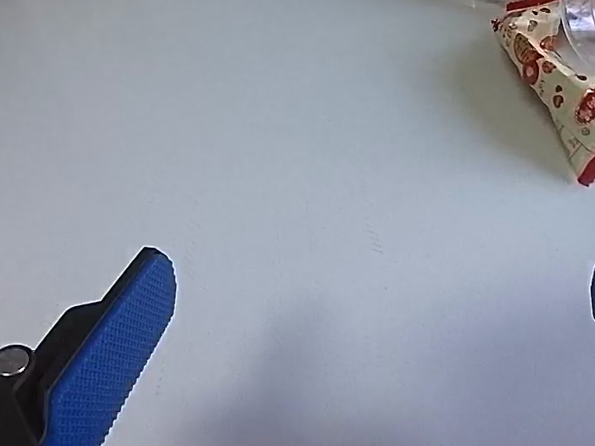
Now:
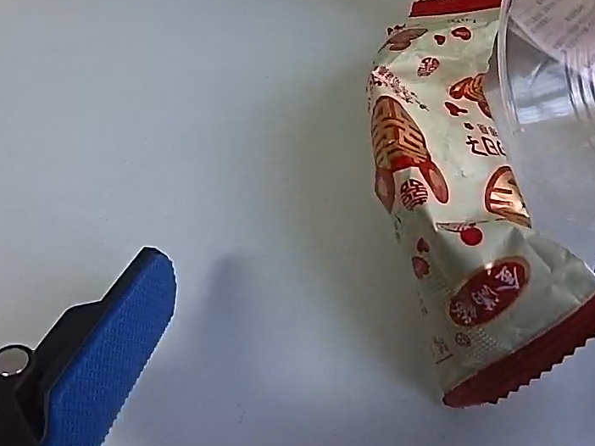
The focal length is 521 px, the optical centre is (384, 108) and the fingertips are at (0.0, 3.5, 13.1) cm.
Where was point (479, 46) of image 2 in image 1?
[554, 16]
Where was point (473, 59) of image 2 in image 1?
[552, 24]
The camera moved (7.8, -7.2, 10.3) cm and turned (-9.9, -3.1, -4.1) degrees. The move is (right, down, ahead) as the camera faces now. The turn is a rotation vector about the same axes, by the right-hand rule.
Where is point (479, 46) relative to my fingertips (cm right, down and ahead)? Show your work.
Match in image 1: (554, 16)
Lens distortion: small
Corrected for the turn = (554, 16) rotated by (9.9, 3.1, 4.1) degrees = (604, -69)
Parallax in x = 604 − 479 = 125 px
Pixels from centre = 604 − 384 = 220 px
Depth = (focal length × move right − pixels from centre × move ahead) ÷ parallax = (521 × 7.8 − 220 × 10.3) ÷ 125 = (4063.8 − 2266) ÷ 125 = 1797.8 ÷ 125 = 14.4 cm
Right of the camera = (x − centre x) × depth ÷ focal length = (479 − 384) × 14.4 ÷ 521 = 2.6 cm
Down from the camera = (y − centre y) × depth ÷ focal length = (46 − 108) × 14.4 ÷ 521 = -1.7 cm
From the fingertips = (right, down, depth) − fingertips = (2.6, -1.7, 14.4) − (0.0, 3.5, 13.1) = (2.6, -5.2, 1.3) cm
Would closing now pinch that exact spot? no
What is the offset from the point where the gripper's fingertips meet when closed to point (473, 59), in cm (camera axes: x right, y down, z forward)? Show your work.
Match in image 1: (552, 24)
Lens distortion: small
Corrected for the turn = (552, 24) rotated by (9.9, 3.1, 4.1) degrees = (601, -60)
Parallax in x = 601 − 473 = 128 px
Pixels from centre = 601 − 384 = 217 px
Depth = (focal length × move right − pixels from centre × move ahead) ÷ parallax = (521 × 7.8 − 217 × 10.3) ÷ 128 = (4063.8 − 2235.1) ÷ 128 = 1828.7 ÷ 128 = 14.3 cm
Right of the camera = (x − centre x) × depth ÷ focal length = (473 − 384) × 14.3 ÷ 521 = 2.4 cm
Down from the camera = (y − centre y) × depth ÷ focal length = (59 − 108) × 14.3 ÷ 521 = -1.3 cm
From the fingertips = (right, down, depth) − fingertips = (2.4, -1.3, 14.3) − (0.0, 3.5, 13.1) = (2.4, -4.8, 1.2) cm
Would closing now pinch that exact spot? no
